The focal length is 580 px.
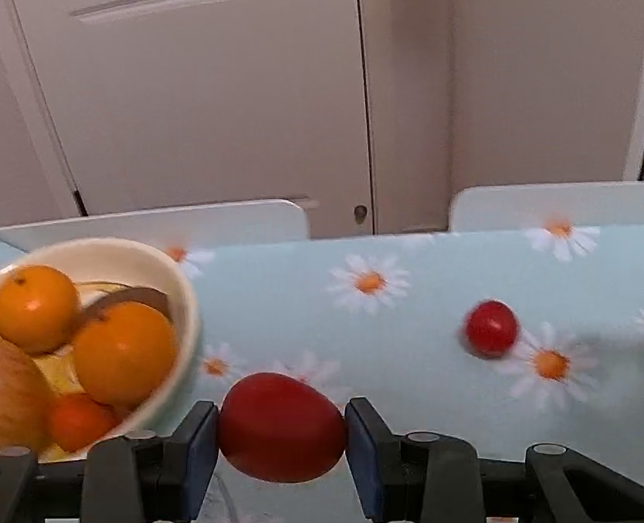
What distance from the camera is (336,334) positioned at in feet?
1.18

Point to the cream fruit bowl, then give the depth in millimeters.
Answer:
[184, 298], 347 millimeters

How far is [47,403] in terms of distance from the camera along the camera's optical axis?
278 millimetres

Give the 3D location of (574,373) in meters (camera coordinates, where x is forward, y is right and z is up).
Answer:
(0.318, 0.153, -0.066)

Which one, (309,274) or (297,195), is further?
(297,195)

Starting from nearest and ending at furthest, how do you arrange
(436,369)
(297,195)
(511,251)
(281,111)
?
(436,369) < (511,251) < (281,111) < (297,195)

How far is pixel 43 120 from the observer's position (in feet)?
4.24

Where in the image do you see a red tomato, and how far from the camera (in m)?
[280, 429], 0.140 m

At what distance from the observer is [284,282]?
0.40 m

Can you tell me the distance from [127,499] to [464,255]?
1.159 feet

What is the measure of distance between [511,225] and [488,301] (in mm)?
106

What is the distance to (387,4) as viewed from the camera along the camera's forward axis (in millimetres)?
1141

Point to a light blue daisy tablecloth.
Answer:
(601,444)

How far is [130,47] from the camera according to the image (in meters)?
1.20

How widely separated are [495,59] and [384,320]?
2.217 ft

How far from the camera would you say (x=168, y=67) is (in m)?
1.23

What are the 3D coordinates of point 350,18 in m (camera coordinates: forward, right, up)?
(1.162, 0.067, 0.523)

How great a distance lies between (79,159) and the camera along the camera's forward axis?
4.515 ft

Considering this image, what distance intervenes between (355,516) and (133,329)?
147 mm

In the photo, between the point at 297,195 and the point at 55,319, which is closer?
the point at 55,319
